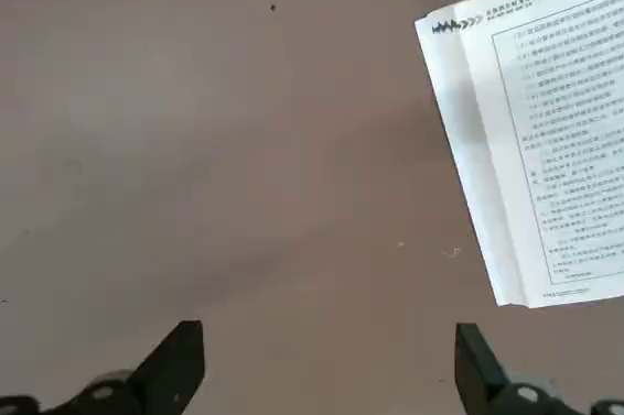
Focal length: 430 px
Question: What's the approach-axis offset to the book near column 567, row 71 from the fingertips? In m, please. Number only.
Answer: 0.122

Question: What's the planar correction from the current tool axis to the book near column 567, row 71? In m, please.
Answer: right 0.137, up 0.109

